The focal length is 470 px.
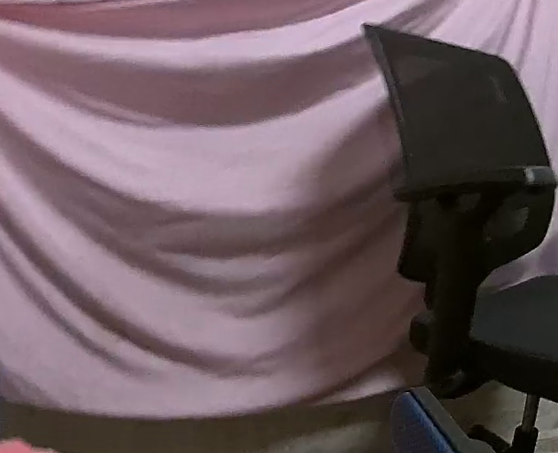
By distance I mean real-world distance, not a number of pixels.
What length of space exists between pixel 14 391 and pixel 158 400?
0.346 m

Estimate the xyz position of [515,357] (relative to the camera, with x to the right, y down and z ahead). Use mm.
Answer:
(293, 149, 500)

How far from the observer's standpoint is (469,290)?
543 millimetres

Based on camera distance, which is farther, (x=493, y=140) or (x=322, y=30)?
(x=322, y=30)

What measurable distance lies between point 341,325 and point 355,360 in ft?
0.267

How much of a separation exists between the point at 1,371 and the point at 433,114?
1030 mm

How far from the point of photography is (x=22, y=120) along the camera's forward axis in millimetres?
903

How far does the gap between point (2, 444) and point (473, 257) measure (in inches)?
20.92

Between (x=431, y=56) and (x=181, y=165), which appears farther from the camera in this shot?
(x=181, y=165)

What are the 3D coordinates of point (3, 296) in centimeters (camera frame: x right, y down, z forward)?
(-60.8, 15.3, 90.5)

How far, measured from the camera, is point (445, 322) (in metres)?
0.563

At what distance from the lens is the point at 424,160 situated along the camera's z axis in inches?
26.64

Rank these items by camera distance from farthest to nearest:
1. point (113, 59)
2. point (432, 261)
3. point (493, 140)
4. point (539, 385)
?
point (113, 59) > point (493, 140) > point (432, 261) > point (539, 385)

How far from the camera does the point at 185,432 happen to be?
101.8 cm

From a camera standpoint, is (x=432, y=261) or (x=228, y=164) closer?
(x=432, y=261)

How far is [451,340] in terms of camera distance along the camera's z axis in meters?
0.561

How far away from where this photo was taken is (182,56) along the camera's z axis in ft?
3.035

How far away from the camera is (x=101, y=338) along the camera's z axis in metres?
0.932

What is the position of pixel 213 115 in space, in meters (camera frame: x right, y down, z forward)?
(-0.132, -0.232, 0.951)

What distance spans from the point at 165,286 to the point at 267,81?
0.475 m

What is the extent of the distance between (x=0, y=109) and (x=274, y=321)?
769 millimetres

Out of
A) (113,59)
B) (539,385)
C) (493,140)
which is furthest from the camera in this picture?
(113,59)

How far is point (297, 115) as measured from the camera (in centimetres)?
95.9
